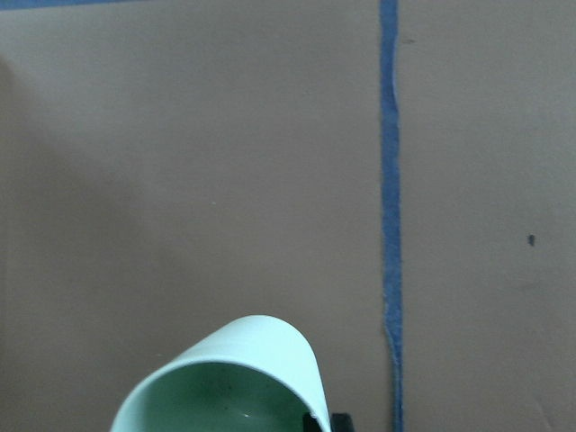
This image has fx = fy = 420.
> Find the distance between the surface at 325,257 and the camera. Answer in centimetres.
approximately 23.2 centimetres
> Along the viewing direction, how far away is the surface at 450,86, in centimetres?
approximately 22.9 centimetres
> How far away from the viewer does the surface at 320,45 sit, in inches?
approximately 9.3 inches
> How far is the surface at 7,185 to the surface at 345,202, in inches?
approximately 8.0 inches
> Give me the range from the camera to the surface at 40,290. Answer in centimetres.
approximately 24.7 centimetres
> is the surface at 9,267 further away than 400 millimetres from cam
no
